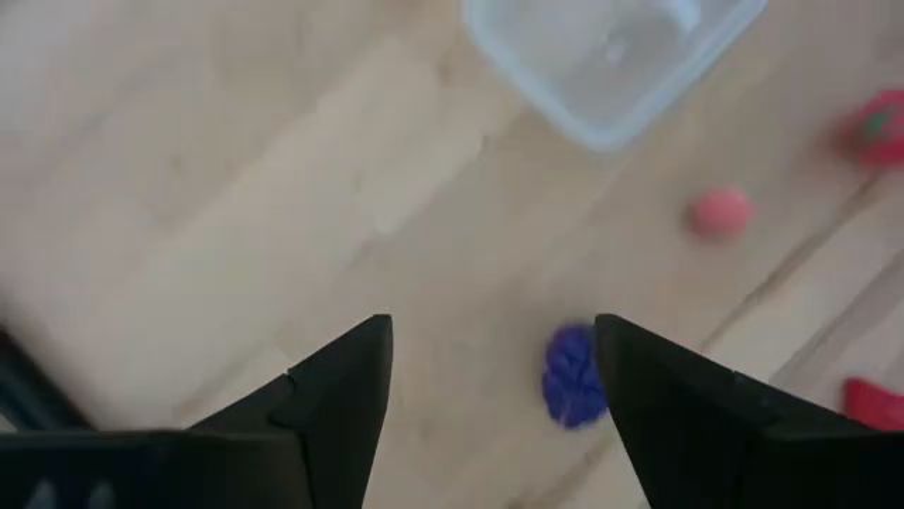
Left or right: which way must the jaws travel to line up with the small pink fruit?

right

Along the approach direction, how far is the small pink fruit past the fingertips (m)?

0.170m

